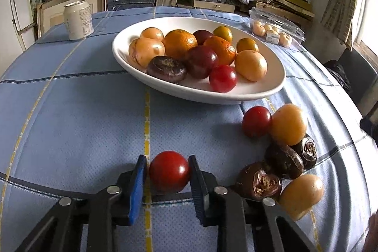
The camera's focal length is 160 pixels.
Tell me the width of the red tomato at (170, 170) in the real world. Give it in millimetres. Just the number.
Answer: 27
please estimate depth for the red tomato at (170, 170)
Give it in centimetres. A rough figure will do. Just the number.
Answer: 10
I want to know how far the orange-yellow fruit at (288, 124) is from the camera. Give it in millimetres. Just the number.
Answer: 120
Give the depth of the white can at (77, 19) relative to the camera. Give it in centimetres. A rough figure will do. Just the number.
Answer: 26
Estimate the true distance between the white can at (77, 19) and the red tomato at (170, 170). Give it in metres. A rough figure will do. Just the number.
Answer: 0.35
